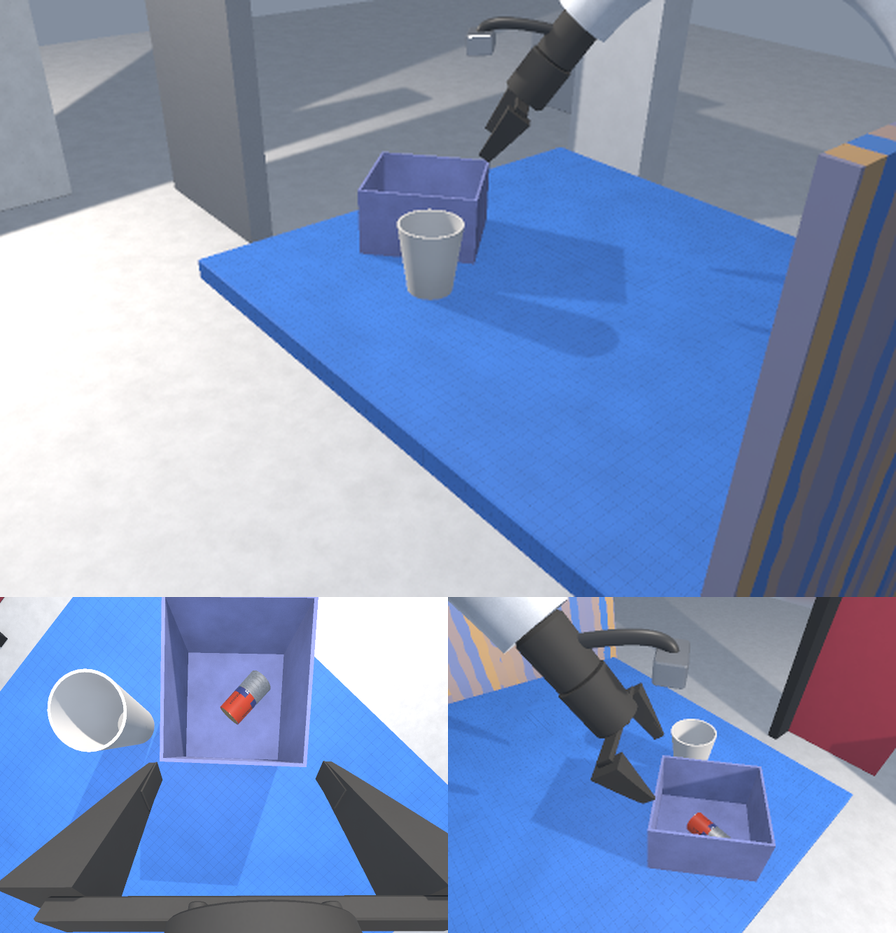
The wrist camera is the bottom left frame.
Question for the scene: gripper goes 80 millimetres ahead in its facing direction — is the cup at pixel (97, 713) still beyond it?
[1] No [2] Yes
2
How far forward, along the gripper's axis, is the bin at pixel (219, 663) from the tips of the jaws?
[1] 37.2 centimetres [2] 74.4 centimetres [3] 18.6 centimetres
3
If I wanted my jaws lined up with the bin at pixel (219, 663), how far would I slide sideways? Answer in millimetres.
left 17 millimetres
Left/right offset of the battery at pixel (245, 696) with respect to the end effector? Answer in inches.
right 0.7 inches
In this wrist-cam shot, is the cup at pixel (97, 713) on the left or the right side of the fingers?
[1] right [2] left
2
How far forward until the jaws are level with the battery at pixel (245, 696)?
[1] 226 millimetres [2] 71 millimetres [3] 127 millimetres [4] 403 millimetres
3
